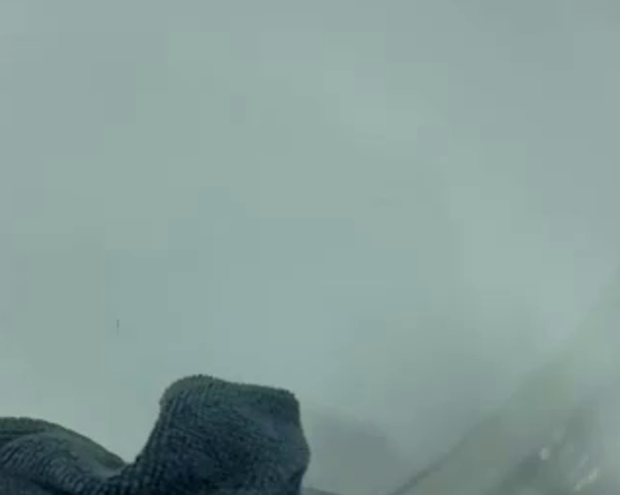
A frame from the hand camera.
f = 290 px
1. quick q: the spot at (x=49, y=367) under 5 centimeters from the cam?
No.
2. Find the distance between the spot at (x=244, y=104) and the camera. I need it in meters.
The depth is 0.149 meters.
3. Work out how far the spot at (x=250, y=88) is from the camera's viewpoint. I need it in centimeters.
The depth is 15.0 centimeters.
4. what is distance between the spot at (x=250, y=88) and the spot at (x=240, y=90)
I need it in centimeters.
Roughly 0.5 centimeters in a straight line.
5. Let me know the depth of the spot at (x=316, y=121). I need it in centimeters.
Close to 15.2 centimeters.
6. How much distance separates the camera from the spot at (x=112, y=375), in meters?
Approximately 0.136 meters.
